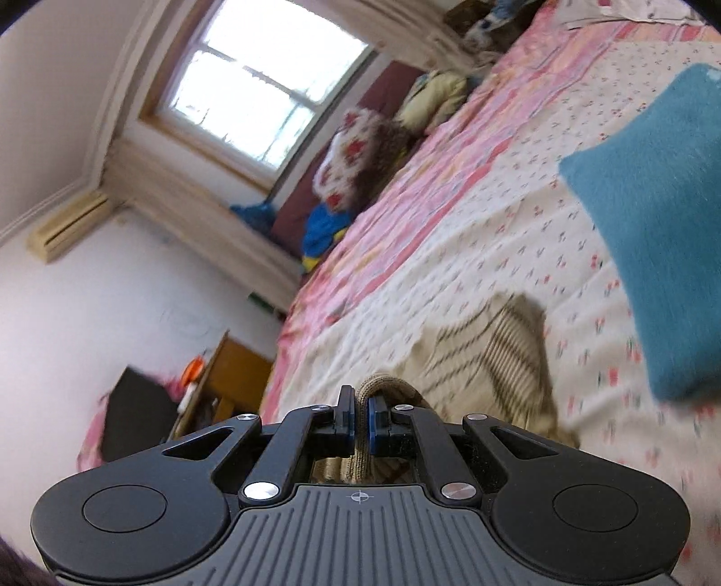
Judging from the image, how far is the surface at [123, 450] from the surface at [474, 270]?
5.7 feet
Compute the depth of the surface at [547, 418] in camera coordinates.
0.7 feet
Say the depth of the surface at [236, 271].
8.1 feet
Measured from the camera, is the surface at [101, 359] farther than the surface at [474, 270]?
yes
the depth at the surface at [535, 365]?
0.8 feet
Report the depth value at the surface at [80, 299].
5.4 feet
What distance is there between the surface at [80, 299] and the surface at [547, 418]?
8.1 feet
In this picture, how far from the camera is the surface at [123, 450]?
4.1 feet
